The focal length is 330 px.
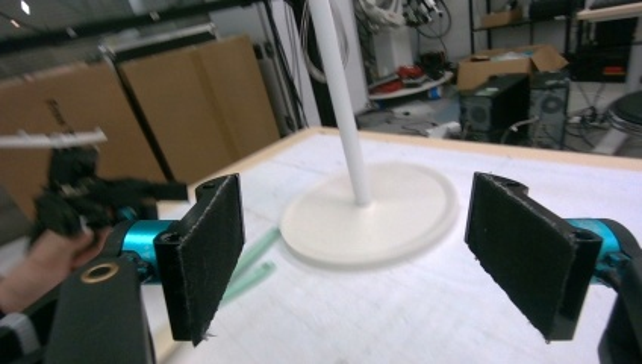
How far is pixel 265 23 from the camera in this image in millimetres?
2095

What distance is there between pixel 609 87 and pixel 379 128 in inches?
61.97

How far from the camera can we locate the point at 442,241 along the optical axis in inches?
12.49

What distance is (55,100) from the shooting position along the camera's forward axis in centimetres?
153.2

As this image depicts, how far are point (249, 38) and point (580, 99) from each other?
2.15 meters

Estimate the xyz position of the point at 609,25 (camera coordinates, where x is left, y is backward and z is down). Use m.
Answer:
(-1.946, -2.213, -1.054)

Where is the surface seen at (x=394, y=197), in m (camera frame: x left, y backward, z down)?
(-0.086, -0.387, 0.020)

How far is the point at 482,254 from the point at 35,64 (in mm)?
2838

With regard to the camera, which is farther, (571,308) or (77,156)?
(77,156)

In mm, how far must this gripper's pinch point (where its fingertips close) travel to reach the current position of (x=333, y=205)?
294

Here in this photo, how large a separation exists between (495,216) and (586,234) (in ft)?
0.09

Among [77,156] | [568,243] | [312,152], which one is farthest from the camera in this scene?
[312,152]

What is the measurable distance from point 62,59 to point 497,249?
9.338ft

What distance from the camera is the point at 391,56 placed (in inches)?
118.49

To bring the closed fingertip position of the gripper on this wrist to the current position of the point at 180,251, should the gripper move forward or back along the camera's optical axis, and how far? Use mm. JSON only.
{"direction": "back", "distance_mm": 45}

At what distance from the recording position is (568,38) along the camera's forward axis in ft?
7.97

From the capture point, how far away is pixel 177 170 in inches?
75.76

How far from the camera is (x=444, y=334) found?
233 mm

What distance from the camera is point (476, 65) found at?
8.080 feet

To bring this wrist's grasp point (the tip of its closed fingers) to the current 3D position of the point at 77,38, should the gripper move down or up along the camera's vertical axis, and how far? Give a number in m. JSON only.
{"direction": "up", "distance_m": 0.439}

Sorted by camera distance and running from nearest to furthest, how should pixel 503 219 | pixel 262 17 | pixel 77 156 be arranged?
pixel 503 219 < pixel 77 156 < pixel 262 17

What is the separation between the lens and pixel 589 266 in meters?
0.06

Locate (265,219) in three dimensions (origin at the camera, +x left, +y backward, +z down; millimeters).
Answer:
(75, -441, 51)

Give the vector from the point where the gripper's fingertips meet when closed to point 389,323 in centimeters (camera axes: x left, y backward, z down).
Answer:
(-4.4, -13.9, 10.3)

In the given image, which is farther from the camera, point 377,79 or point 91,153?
point 377,79

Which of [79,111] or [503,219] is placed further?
[79,111]

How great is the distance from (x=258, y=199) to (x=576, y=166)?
1.341 feet
